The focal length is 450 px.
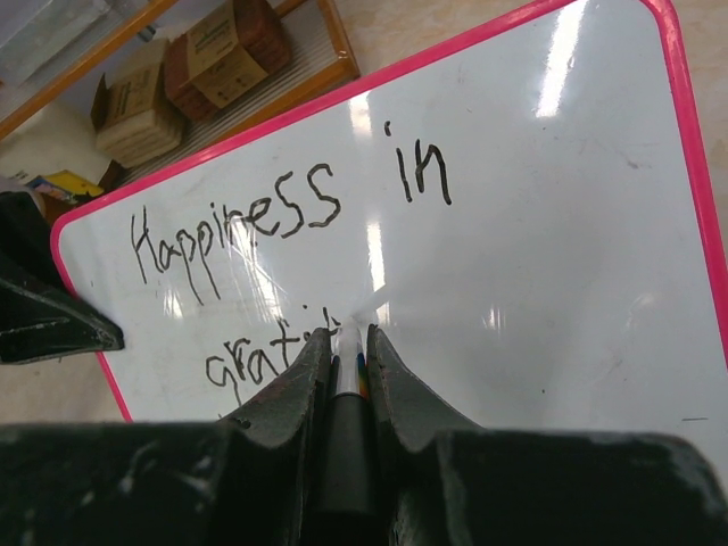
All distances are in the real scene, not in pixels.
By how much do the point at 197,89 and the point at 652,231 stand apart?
50.1 cm

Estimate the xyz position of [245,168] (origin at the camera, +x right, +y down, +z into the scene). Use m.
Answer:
(-0.061, -0.055, 0.227)

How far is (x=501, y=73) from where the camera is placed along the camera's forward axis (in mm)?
177

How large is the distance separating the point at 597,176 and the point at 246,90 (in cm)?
46.1

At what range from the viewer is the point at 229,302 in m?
0.253

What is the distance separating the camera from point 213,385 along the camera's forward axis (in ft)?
0.893

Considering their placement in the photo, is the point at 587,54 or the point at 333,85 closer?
the point at 587,54

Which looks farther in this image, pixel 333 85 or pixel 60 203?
pixel 60 203

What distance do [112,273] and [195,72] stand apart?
0.324 metres

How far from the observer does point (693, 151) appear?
161 millimetres

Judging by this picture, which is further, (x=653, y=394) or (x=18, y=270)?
(x=18, y=270)

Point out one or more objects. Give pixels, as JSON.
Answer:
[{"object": "black marker", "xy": [346, 448]}]

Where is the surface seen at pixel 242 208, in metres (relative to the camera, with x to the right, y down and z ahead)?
(-0.064, -0.036, 0.234)

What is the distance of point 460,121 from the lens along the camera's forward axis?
0.187 metres

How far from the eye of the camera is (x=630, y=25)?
6.25 inches

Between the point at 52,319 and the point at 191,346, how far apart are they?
0.095m

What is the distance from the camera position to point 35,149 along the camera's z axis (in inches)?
20.66

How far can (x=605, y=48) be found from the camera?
6.42 inches
